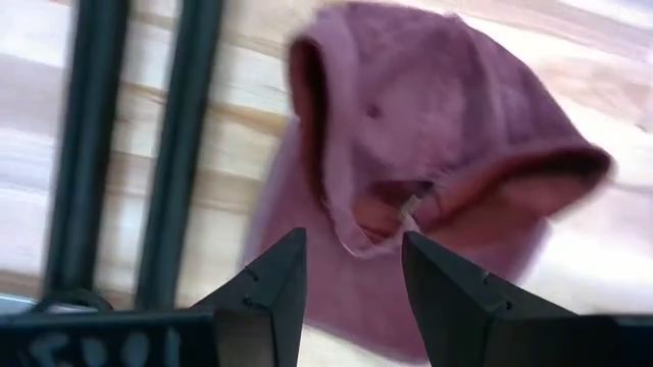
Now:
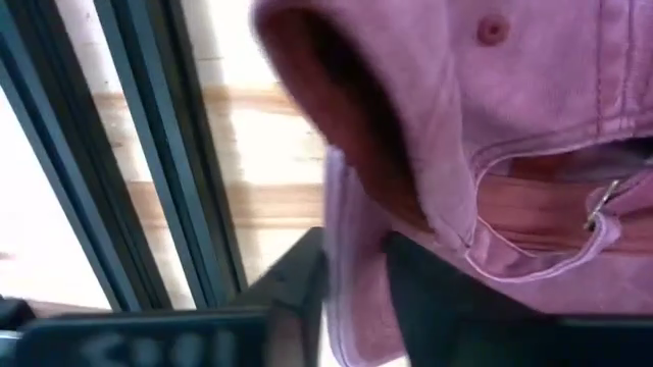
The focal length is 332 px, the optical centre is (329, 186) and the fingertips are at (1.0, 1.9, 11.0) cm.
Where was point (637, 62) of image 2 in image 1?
[433, 143]
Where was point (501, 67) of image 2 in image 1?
[376, 129]
